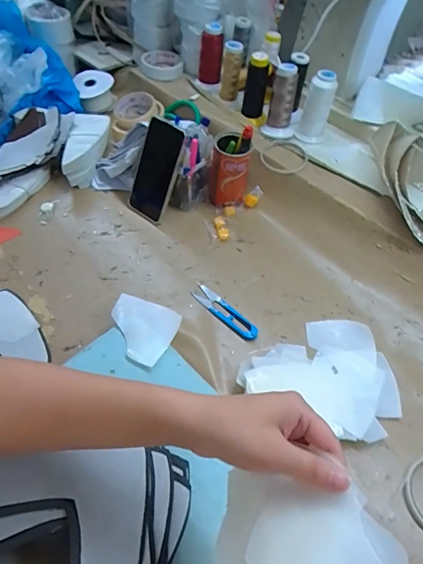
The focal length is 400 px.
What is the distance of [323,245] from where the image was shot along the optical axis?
0.672m

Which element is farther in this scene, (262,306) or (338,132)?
(338,132)

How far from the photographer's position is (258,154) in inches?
27.78

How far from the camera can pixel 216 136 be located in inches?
26.08

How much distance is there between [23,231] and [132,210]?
181 mm

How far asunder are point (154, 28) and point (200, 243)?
1.742 feet

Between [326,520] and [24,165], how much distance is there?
693 millimetres

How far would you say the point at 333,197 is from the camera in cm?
65.3

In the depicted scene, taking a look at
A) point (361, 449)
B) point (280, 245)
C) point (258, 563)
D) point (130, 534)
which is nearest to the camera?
point (258, 563)

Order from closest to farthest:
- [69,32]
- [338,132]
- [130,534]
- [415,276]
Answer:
1. [130,534]
2. [415,276]
3. [338,132]
4. [69,32]

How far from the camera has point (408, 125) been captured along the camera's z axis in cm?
75.1

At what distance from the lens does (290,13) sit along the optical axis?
0.803m

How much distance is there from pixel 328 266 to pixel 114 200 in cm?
39.1

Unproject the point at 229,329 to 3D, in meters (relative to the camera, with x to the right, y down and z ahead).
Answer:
(0.025, 0.068, 0.573)

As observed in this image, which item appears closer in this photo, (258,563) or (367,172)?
(258,563)

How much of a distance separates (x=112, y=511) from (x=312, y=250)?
0.484 meters

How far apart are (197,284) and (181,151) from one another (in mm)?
207

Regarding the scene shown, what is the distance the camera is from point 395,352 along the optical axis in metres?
0.562

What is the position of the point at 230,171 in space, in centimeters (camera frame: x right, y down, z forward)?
(3.1, -18.2, 65.9)

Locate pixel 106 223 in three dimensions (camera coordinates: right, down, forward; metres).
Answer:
(-0.179, -0.099, 0.682)

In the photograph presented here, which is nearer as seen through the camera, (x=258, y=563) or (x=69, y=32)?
(x=258, y=563)

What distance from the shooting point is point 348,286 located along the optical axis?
624mm

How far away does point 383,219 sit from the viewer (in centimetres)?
62.8
